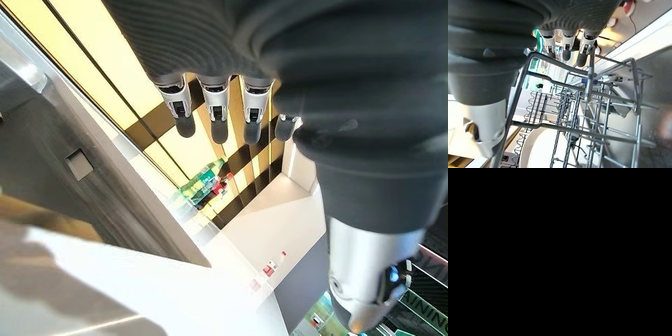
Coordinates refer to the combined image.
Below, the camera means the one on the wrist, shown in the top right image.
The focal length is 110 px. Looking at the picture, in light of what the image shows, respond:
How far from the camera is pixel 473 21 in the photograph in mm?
42

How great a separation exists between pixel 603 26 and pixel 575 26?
0.073 feet

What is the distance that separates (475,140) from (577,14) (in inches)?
4.00

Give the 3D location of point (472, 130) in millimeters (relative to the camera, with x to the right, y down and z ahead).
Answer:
(-49, 25, 66)

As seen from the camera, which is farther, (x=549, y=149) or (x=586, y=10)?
(x=549, y=149)

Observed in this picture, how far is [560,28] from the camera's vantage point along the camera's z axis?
0.089m

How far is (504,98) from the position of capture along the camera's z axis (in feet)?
0.226

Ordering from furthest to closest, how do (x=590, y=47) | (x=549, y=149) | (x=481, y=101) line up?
(x=549, y=149) → (x=590, y=47) → (x=481, y=101)

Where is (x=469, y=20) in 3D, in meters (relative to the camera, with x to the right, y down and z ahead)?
(-0.032, -0.026, 0.042)

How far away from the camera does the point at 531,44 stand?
0.207 feet

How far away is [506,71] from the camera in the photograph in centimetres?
6.0

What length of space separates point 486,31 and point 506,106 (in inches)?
1.79

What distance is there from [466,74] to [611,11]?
88 mm

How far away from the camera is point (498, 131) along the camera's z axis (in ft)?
0.247

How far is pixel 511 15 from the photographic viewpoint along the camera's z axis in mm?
47

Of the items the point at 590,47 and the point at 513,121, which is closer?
the point at 513,121

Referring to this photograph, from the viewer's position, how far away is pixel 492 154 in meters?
0.082

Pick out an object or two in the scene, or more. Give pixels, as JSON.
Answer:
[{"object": "plate", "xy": [542, 150]}]
